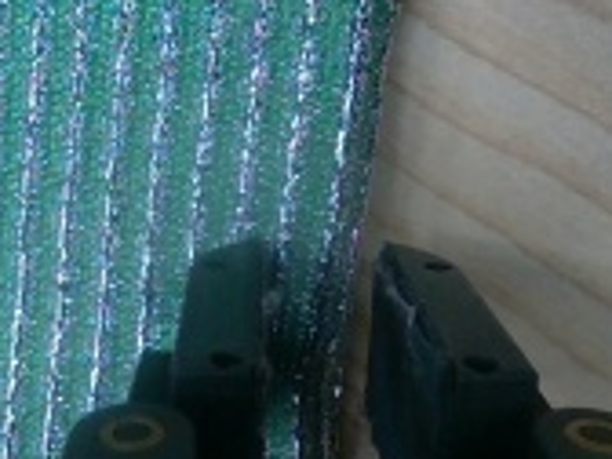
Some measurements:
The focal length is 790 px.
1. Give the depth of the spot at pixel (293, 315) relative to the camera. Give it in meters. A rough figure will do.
0.10m.
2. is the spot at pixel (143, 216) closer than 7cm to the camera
Nope.
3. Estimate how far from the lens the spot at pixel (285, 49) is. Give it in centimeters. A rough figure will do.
10cm.
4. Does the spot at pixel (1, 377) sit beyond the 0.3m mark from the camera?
Nope.
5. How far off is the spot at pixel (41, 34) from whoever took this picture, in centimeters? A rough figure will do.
11cm.
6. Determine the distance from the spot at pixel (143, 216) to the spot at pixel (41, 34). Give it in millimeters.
28mm.
